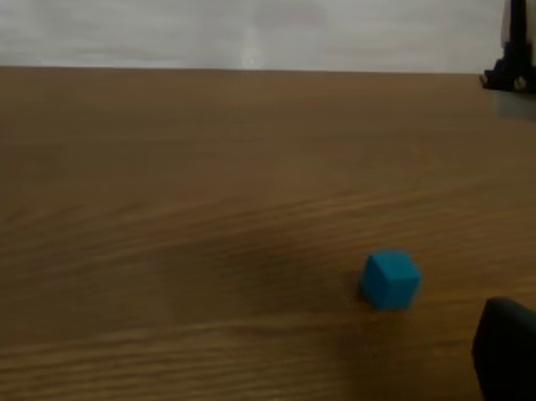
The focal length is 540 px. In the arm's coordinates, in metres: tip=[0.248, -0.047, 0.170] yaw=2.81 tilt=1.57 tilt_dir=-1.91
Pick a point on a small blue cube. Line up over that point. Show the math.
Small blue cube: at (391, 278)
Going straight down, the gripper lands: below the picture
Gap right in the picture ~ 0.127 m
Gap up in the picture ~ 0.205 m
Picture right, in the arm's axes = (cos(yaw), sin(yaw)) = (cos(2.81), sin(2.81)) = (-0.946, 0.326)
Picture up, in the arm's axes = (-sin(yaw), cos(yaw)) = (-0.326, -0.946)
Move = gap right * picture right + gap up * picture up = 0.127 * (-0.946, 0.326) + 0.205 * (-0.326, -0.946) = (-0.187, -0.153) m
New position = tip + move = (0.248, -0.047) + (-0.187, -0.153) = (0.061, -0.200) m
Length of the move = sqrt((-0.187)**2 + (-0.153)**2) = 0.242 m
Lined up before moving (within 0.02 m)? 0.242 >= 0.02, so no
